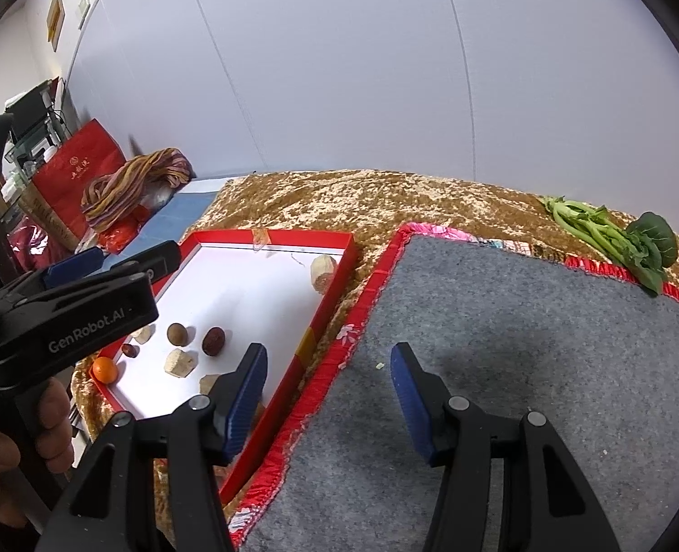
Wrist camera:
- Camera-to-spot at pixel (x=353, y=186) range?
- 38.3 cm.
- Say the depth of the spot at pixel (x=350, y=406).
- 18.0 cm.
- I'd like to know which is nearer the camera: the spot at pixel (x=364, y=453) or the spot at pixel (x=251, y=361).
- The spot at pixel (x=251, y=361).
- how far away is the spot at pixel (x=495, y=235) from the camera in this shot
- 26.5 cm.
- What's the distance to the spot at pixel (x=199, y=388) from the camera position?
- 20.6 cm.
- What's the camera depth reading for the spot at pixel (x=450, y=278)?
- 23.7 cm.
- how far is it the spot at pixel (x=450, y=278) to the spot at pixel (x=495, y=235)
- 8.6 cm.
